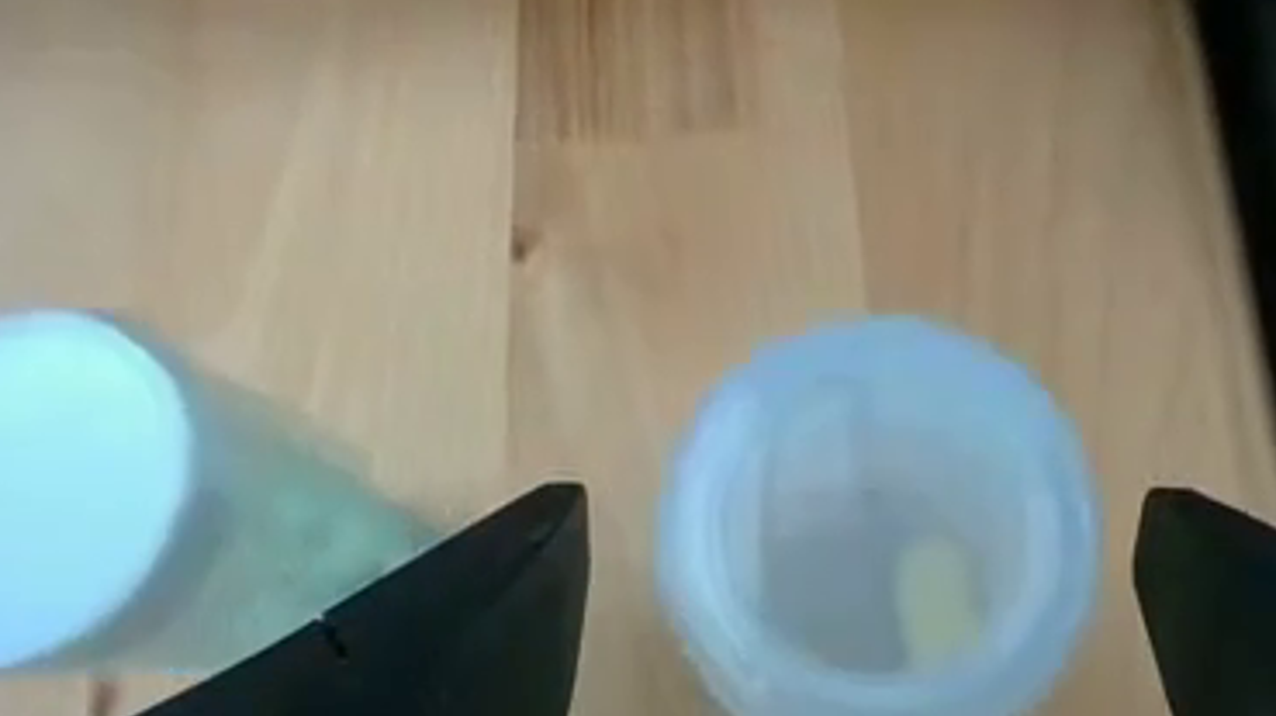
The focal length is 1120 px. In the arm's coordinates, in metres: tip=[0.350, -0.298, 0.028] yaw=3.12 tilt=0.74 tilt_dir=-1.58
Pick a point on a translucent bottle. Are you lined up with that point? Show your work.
Translucent bottle: at (102, 520)
Going straight down, the gripper lands at: (864, 555)
Error right in the image: about -0.056 m
Error up in the image: about -0.005 m (as if seen from straight overhead; perspective puts the point's pixel above the landing spot)
Image right, in the arm's axes = (cos(yaw), sin(yaw)) = (cos(3.12), sin(3.12)) = (-1.000, 0.022)
Image up, in the arm's axes = (-sin(yaw), cos(yaw)) = (-0.022, -1.000)
Move = error right * image right + error up * image up = -0.056 * (-1.000, 0.022) + (-0.005) * (-0.022, -1.000) = (0.056, 0.004) m
New position = tip + move = (0.350, -0.298) + (0.056, 0.004) = (0.406, -0.294) m
Length of the move = sqrt(0.056^2 + 0.004^2) = 0.056 m
Lined up (within 0.02 m)? 0.056 >= 0.02, so no
